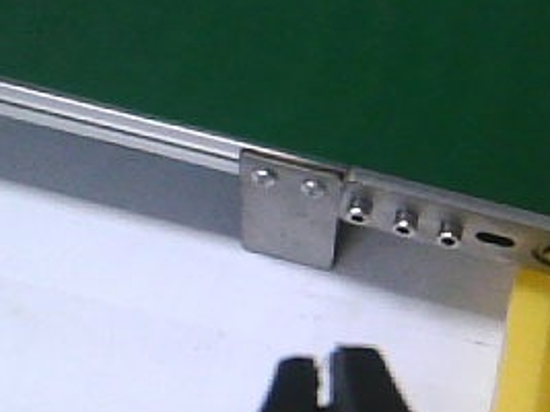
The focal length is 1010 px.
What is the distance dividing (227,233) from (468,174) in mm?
104

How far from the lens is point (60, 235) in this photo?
1.206 feet

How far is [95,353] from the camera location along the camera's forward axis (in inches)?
13.71

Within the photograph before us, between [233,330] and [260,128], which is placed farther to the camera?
[233,330]

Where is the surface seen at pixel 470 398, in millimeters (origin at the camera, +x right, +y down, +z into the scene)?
(65, 64, 339)

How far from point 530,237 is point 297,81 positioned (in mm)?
85

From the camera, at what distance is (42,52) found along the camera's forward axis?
0.317m

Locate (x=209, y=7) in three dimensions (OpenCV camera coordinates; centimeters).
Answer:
(-2.1, -6.4, 32.7)

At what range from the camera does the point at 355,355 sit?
0.115 meters

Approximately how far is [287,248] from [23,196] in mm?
99

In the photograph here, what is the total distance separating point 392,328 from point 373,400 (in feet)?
0.833

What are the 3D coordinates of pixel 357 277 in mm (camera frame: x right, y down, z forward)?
(29, 25, 360)

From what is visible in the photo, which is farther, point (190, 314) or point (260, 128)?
point (190, 314)

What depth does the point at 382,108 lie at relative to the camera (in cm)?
30.9

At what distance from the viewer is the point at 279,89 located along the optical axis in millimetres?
312

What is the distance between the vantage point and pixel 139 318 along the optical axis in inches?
13.91

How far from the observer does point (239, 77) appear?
31.4 cm

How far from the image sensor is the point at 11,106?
31.7 cm

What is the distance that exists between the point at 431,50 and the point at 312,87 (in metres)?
0.041

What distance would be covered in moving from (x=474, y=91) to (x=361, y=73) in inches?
1.41
